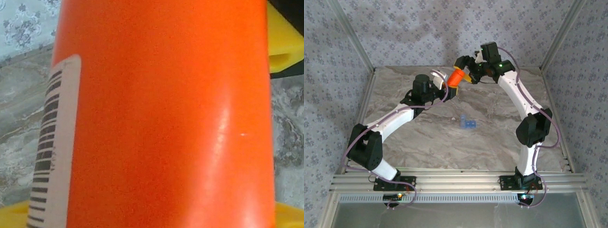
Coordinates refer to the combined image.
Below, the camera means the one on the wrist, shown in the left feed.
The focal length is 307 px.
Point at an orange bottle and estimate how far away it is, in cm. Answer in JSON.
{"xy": [159, 105], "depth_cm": 5.5}
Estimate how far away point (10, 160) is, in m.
0.37
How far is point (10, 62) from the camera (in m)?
0.51
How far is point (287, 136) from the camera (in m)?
0.49
